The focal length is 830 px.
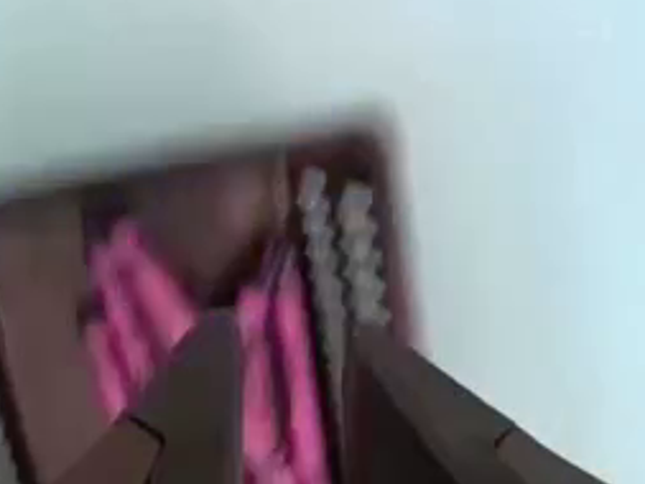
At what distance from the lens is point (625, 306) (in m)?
0.265

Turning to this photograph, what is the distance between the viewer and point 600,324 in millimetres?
265

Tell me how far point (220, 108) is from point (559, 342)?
0.418 ft

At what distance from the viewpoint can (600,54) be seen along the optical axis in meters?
0.238

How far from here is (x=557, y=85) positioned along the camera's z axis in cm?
23.7

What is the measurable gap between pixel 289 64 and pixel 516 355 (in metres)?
0.113

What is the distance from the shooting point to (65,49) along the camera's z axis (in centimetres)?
19.8

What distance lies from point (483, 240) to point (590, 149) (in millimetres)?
40

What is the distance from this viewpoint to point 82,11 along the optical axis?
0.645ft

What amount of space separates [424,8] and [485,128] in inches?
1.49

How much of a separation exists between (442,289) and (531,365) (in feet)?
0.133

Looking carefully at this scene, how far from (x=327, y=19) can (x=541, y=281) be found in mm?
102

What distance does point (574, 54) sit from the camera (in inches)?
9.28

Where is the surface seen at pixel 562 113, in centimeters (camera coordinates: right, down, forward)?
(6.6, -3.6, 24.0)

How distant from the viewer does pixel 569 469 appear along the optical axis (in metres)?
0.069

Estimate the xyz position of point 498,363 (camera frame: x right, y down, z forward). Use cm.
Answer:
(5.2, 3.6, 25.8)

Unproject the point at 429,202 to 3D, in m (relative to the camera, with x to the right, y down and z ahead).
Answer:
(0.029, -0.011, 0.237)

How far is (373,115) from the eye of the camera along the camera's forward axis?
0.735 ft
